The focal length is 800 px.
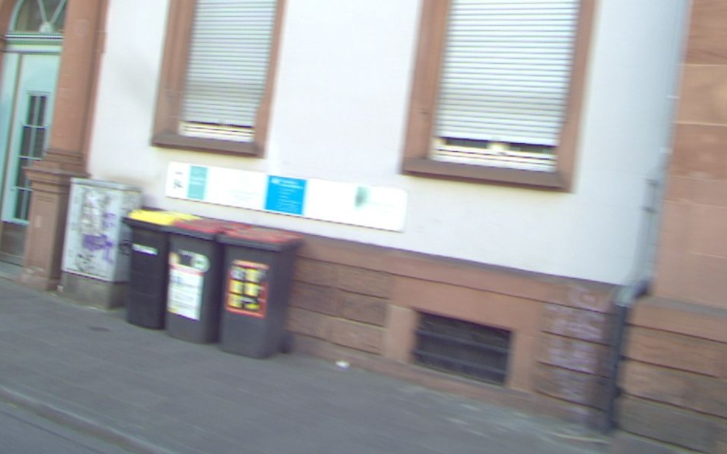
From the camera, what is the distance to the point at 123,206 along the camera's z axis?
8.08 m

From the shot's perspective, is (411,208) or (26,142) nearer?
(411,208)

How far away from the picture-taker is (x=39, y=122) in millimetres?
11171

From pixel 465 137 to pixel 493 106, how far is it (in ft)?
1.17

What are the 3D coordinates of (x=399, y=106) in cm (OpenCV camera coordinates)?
(31, -103, 705)

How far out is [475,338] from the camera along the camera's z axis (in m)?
6.75

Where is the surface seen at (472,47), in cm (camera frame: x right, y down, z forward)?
(94, -151, 695)

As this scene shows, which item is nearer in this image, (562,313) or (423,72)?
(562,313)

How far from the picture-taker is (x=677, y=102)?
5659mm

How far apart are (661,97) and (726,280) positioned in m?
1.46

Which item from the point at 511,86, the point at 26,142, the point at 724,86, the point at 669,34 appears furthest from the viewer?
the point at 26,142

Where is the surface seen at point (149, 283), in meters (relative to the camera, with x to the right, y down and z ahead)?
(-2.03, 0.51, 7.47)

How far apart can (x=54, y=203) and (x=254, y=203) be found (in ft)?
8.26

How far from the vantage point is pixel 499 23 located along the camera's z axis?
6.85m

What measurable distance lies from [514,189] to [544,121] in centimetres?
62

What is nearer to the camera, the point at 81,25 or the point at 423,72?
the point at 423,72

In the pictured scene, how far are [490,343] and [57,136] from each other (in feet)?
17.1

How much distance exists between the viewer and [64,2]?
31.5 feet

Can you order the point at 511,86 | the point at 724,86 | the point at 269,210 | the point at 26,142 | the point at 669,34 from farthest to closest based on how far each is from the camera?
the point at 26,142, the point at 269,210, the point at 511,86, the point at 669,34, the point at 724,86

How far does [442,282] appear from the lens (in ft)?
22.0

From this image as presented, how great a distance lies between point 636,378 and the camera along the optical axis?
214 inches

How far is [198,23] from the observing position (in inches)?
334

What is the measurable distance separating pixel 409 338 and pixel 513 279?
106cm
